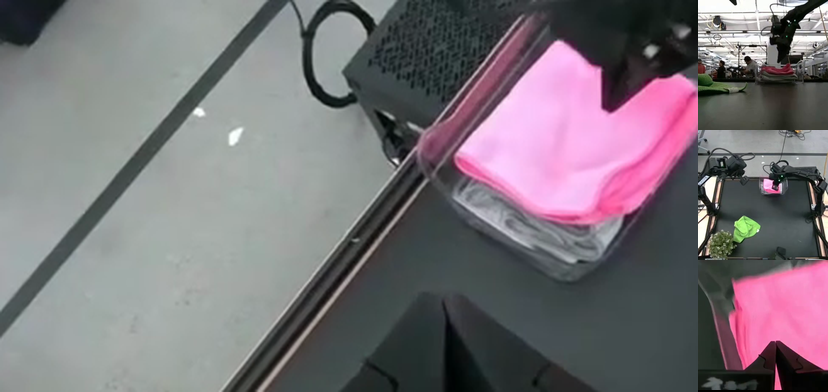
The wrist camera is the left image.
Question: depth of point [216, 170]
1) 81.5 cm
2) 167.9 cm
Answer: 2) 167.9 cm

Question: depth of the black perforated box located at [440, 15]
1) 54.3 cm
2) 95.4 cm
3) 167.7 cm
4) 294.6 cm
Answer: 2) 95.4 cm

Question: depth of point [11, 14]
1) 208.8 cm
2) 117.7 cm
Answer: 1) 208.8 cm

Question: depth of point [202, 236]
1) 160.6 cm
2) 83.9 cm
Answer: 1) 160.6 cm

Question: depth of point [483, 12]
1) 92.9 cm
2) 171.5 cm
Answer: 1) 92.9 cm

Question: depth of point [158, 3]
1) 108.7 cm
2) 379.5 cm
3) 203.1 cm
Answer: 3) 203.1 cm

